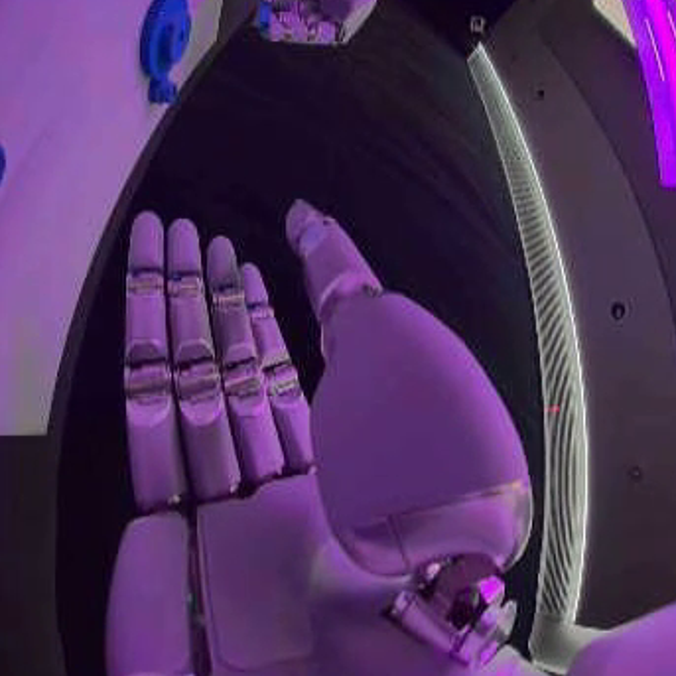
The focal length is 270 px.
Prompt: Which is at a greater distance from the camera, the spot at x=332, y=174 or the spot at x=395, y=44?
Response: spot at x=395, y=44

Prompt: Which one is closer to the lens, the spot at x=464, y=168 or the spot at x=462, y=97, in this image?
Response: spot at x=464, y=168

Prompt: how far away is the spot at x=282, y=91 from the camera in this shot
In mm, please. Roughly is fine. Leave out the unit.
Response: 718

Prompt: Give me the depth of the spot at x=458, y=73. In mm, please. Roughly is fine. Leave out the unit.
Response: 1633

Prompt: Find the depth of the spot at x=533, y=322. In mm, please. Roughly is fine. Leave out the unit.
Response: 1149

